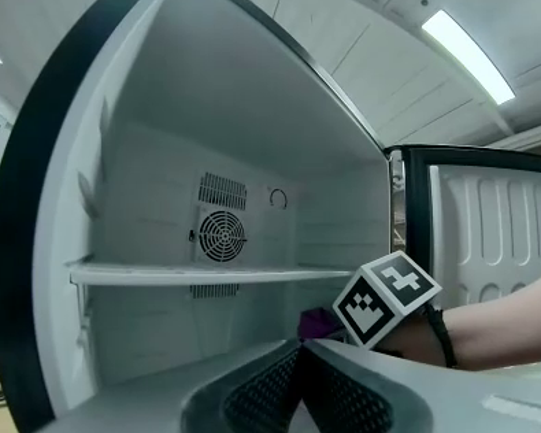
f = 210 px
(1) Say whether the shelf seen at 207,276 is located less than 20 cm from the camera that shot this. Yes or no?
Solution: yes
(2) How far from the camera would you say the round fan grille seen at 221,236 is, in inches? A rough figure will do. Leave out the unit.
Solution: 13
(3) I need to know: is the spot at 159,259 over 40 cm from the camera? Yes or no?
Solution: no
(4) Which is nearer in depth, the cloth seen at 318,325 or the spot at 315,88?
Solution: spot at 315,88
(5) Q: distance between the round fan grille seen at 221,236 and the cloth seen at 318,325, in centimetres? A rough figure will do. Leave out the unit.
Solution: 21
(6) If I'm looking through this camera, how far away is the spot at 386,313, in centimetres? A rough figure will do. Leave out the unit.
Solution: 15
